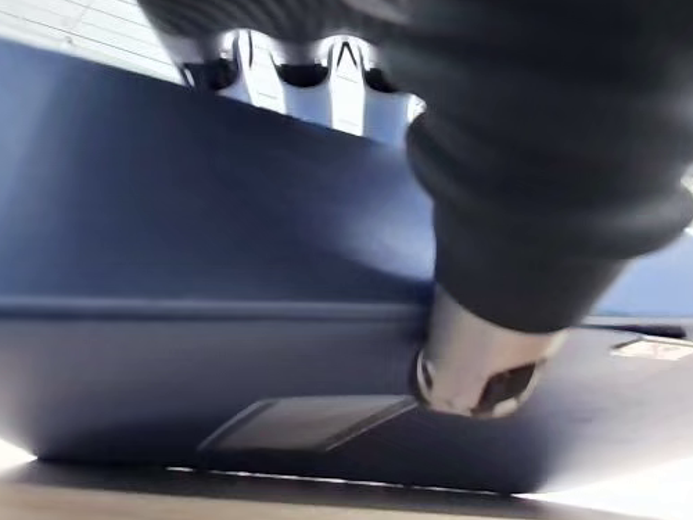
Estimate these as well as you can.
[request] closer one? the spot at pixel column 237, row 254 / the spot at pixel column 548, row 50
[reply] the spot at pixel column 548, row 50
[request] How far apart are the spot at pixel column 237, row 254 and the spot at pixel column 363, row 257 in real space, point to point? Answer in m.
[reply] 0.027 m
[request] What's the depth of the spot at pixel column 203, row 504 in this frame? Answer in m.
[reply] 0.108 m
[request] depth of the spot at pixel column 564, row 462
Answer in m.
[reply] 0.194 m
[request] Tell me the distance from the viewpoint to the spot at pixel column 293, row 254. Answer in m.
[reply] 0.090 m
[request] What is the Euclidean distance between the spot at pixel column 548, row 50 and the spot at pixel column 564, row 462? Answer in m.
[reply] 0.209 m
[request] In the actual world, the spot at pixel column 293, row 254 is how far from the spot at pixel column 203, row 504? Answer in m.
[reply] 0.068 m
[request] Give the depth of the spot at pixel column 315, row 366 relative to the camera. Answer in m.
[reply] 0.102 m
